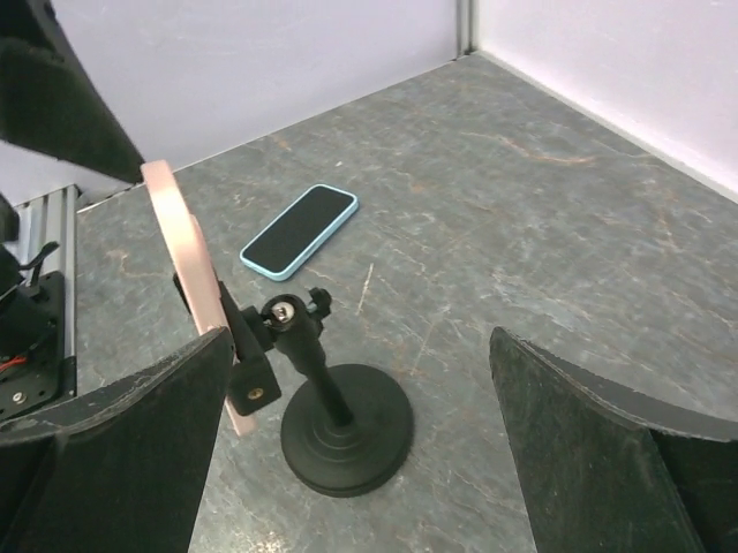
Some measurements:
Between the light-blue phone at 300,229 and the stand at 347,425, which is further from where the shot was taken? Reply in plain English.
The light-blue phone, by depth.
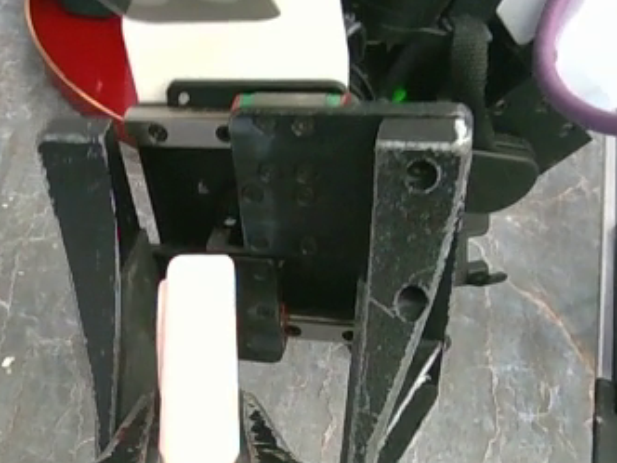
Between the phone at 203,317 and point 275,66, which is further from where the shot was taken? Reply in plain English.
Point 275,66, by depth.
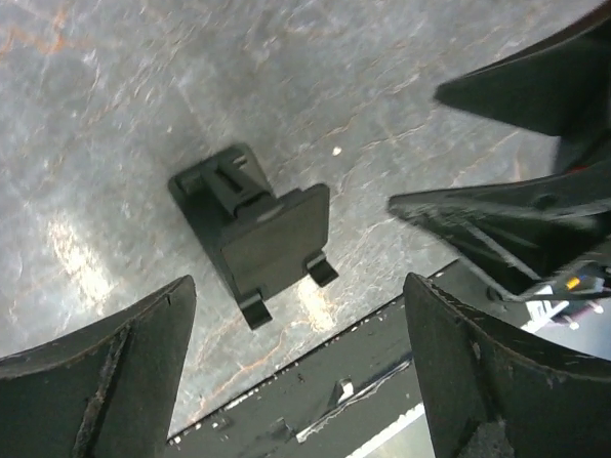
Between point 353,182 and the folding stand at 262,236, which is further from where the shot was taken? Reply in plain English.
Point 353,182, by depth.
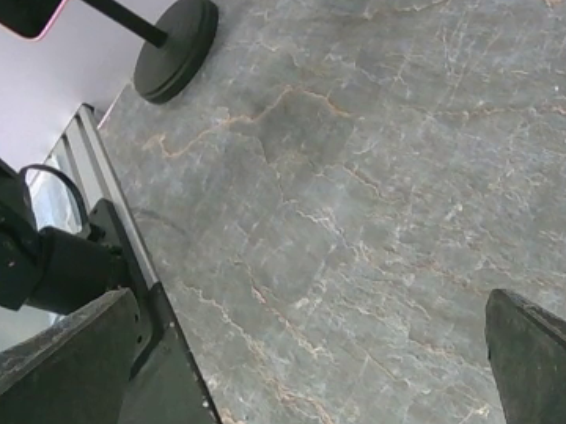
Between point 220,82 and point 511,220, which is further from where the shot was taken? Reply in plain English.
Point 220,82, by depth.
